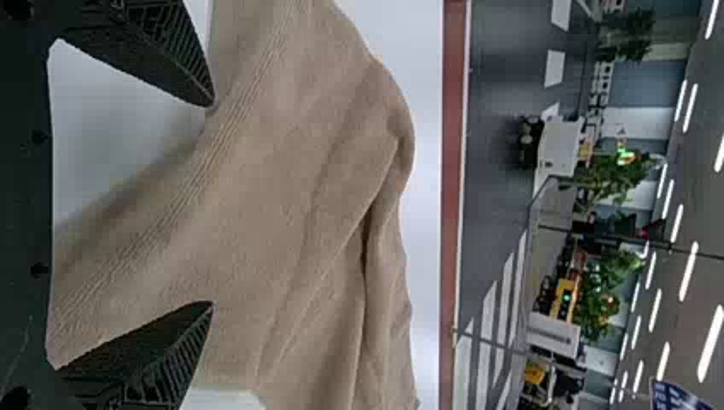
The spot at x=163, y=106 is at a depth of 22 centimetres.
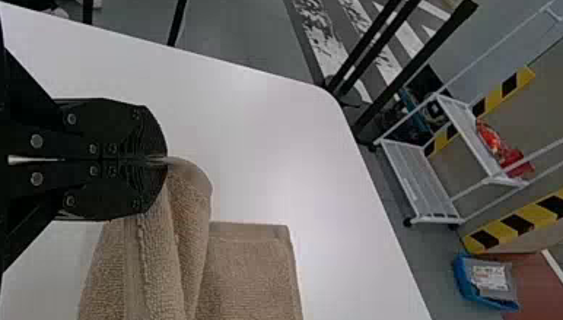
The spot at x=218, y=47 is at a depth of 189 centimetres.
